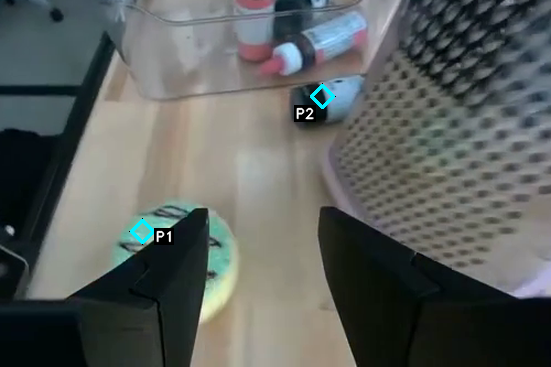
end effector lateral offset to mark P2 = 5.7 cm right
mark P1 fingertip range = 14.3 cm
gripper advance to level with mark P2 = 19.8 cm
